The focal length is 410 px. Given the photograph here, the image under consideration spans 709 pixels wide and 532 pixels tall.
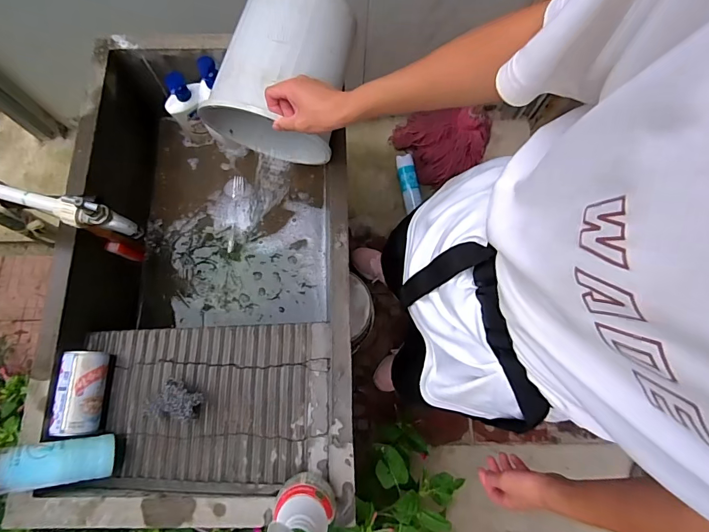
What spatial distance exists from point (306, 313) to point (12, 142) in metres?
1.704

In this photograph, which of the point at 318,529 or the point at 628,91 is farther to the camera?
the point at 318,529

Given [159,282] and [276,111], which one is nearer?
[276,111]

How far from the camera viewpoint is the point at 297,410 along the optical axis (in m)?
0.631

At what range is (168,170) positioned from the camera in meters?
0.950

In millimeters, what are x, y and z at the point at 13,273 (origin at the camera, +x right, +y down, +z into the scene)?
(-1378, 30, 1579)

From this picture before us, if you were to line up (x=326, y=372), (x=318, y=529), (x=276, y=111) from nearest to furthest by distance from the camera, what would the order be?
(x=318, y=529) < (x=276, y=111) < (x=326, y=372)

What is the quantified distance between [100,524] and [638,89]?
78.4cm

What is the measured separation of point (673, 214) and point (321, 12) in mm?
572

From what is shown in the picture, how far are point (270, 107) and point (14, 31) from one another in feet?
4.176

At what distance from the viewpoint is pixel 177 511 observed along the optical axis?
0.581m

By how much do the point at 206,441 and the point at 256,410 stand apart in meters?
0.090

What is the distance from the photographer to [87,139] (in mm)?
717

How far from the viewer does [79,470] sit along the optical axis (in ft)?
1.892

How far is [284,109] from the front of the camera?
56.5cm

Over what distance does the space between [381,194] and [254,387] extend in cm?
102.9

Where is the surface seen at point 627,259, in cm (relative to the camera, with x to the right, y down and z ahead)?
(14.9, -0.4, 23.3)

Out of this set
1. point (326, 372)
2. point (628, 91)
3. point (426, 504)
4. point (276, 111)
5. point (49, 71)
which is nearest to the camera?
point (628, 91)

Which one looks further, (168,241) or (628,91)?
(168,241)

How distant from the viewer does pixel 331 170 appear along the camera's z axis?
718 millimetres

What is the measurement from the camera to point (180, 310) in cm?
86.5

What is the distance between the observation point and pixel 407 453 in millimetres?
1167

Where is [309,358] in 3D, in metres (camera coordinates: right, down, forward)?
(-0.072, 0.144, 0.646)
